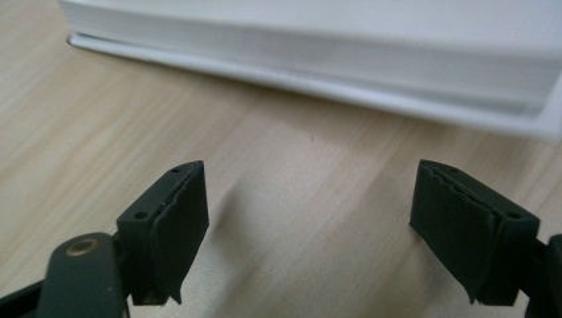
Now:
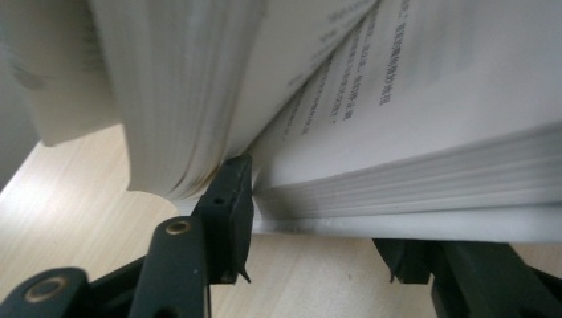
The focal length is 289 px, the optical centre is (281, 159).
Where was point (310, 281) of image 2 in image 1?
[260, 138]
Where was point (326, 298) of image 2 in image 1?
[277, 159]
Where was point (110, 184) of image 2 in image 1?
out of view
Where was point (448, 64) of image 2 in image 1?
out of view
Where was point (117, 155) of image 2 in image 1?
out of view
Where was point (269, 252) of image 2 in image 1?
[211, 99]
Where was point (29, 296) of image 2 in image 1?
on the gripper
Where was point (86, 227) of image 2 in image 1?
out of view
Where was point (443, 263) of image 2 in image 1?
on the gripper
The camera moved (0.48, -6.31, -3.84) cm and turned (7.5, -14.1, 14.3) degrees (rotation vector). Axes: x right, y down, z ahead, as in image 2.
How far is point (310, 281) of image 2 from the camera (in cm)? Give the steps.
In image 1: (260, 138)
Lens distortion: small
Corrected for the turn = (260, 138) rotated by (-7.5, 14.1, -14.3) degrees = (331, 173)
Shift in y = 173 − 281 = -108 px
Pixels from centre = 173 − 159 = 14 px
Depth = (focal length × move down − pixels from centre × move ahead) / shift = (289 × (-6.31) − 14 × (-3.84)) / (-108) = (-1823.59 − (-53.76)) / (-108) = -1769.83 / (-108) = 16.4 cm
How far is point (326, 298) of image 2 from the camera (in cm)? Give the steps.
In image 1: (277, 159)
Lens distortion: small
Corrected for the turn = (277, 159) rotated by (-7.5, 14.1, -14.3) degrees = (354, 189)
Shift in y = 189 − 298 = -109 px
Pixels from centre = 189 − 159 = 30 px
Depth = (focal length × move down − pixels from centre × move ahead) / shift = (289 × (-6.31) − 30 × (-3.84)) / (-109) = (-1823.59 − (-115.2)) / (-109) = -1708.39 / (-109) = 15.7 cm
